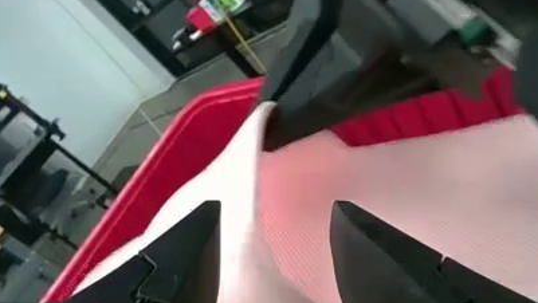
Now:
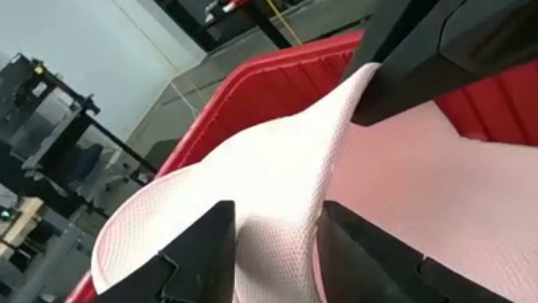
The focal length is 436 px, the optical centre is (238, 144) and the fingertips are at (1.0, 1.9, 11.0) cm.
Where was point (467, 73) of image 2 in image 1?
[339, 112]
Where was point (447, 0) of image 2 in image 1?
[316, 61]
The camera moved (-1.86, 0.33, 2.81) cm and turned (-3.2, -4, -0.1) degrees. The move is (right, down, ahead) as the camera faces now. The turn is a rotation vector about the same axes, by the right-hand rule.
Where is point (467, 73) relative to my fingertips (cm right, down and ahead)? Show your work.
Same point in image 1: (339, 112)
Lens distortion: small
Without the rotation = (339, 112) rotated by (3.2, 4, 0.1) degrees = (372, 87)
Disparity in x = 372 - 467 = -95 px
Pixels from centre = 372 - 238 = 134 px
Depth = (focal length × move right - pixels from centre × move ahead) / disparity = (436 × (-1.86) - 134 × 2.81) / (-95) = (-810.96 - 376.54) / (-95) = -1187.5 / (-95) = 12.5 cm
Right of the camera = (x - centre x) × depth / focal length = (467 - 238) × 12.5 / 436 = 6.6 cm
Down from the camera = (y - centre y) × depth / focal length = (73 - 144) × 12.5 / 436 = -2.0 cm
Offset = (right, down, depth) - fingertips = (6.6, -2.0, 12.5) - (1.0, 1.9, 11.0) = (5.6, -3.9, 1.5) cm
Between the fingers? no
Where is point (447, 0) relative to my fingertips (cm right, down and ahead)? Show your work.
Same point in image 1: (316, 61)
Lens distortion: small
Without the rotation = (316, 61) rotated by (3.2, 4, 0.1) degrees = (349, 34)
Disparity in x = 349 - 447 = -98 px
Pixels from centre = 349 - 238 = 111 px
Depth = (focal length × move right - pixels from centre × move ahead) / disparity = (436 × (-1.86) - 111 × 2.81) / (-98) = (-810.96 - 311.91) / (-98) = -1122.87 / (-98) = 11.5 cm
Right of the camera = (x - centre x) × depth / focal length = (447 - 238) × 11.5 / 436 = 5.5 cm
Down from the camera = (y - centre y) × depth / focal length = (0 - 144) × 11.5 / 436 = -3.8 cm
Offset = (right, down, depth) - fingertips = (5.5, -3.8, 11.5) - (1.0, 1.9, 11.0) = (4.5, -5.7, 0.5) cm
Between the fingers? no
